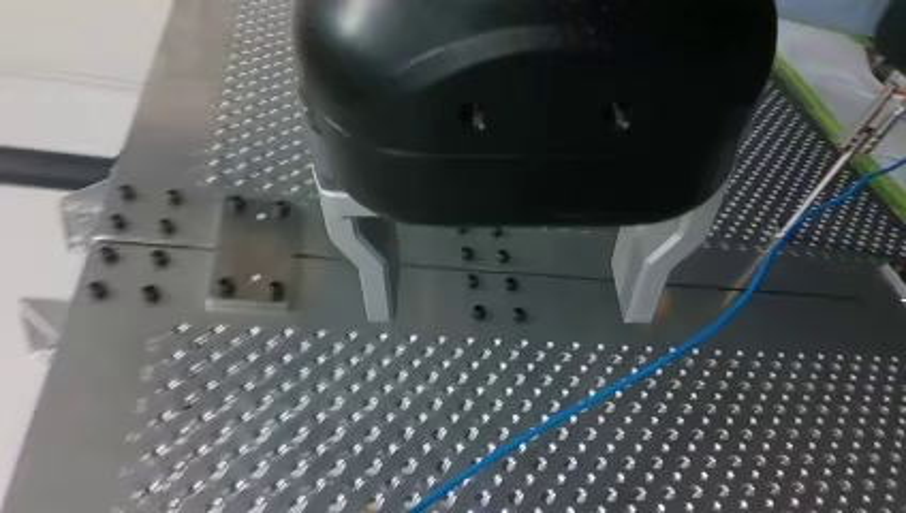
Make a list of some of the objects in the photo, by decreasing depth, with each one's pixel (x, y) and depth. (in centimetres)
black bolt: [161, 259], 41.6 cm
black bolt: [225, 285], 40.9 cm
black bolt: [107, 255], 40.7 cm
black bolt: [152, 293], 39.6 cm
black bolt: [97, 289], 38.6 cm

